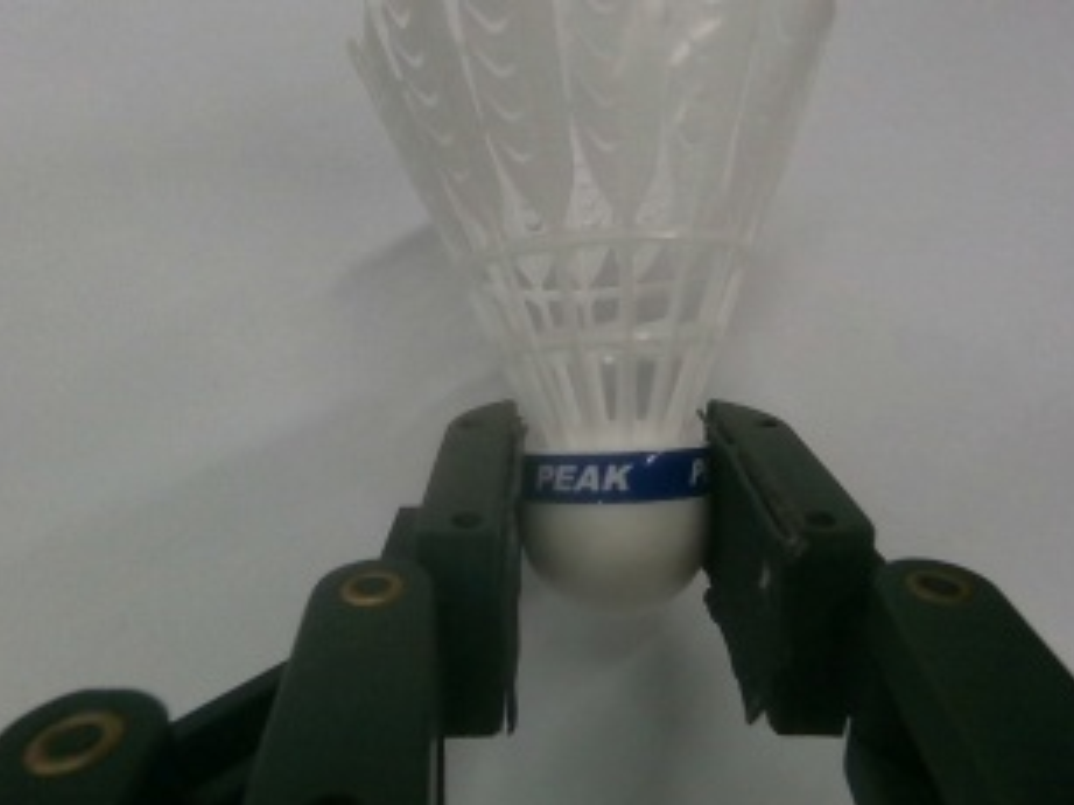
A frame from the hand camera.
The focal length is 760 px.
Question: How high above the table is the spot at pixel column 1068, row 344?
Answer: 0.000 m.

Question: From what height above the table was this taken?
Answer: 0.119 m.

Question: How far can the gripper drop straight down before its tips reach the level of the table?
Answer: 0.017 m.

